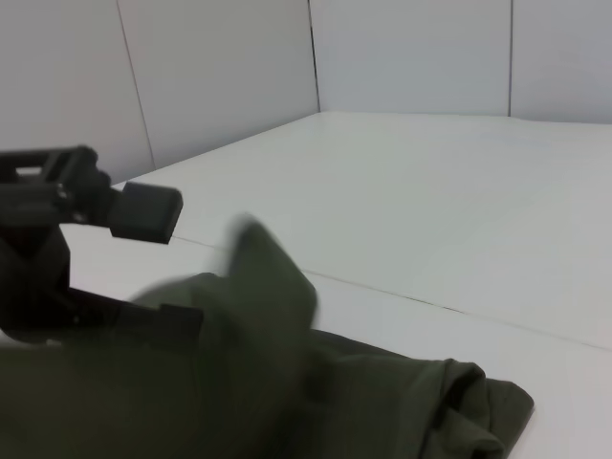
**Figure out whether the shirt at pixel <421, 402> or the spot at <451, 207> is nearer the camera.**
shirt at pixel <421, 402>

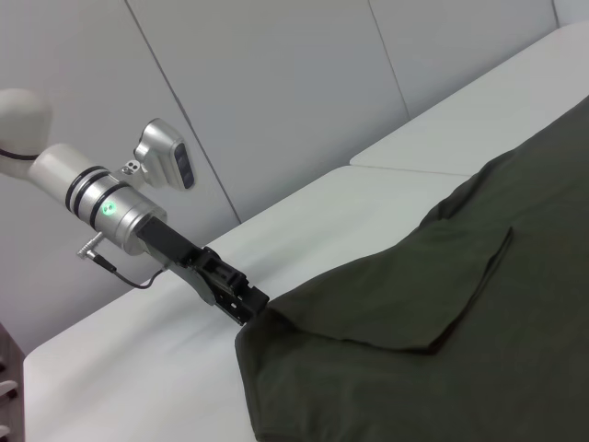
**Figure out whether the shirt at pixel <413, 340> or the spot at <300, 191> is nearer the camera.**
shirt at pixel <413, 340>

